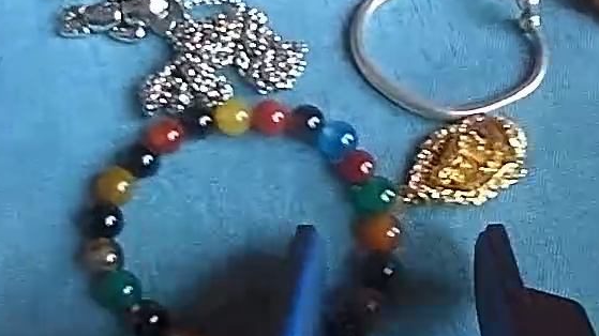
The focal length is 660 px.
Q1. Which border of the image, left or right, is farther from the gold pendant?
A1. left

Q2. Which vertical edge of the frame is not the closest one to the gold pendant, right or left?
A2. left

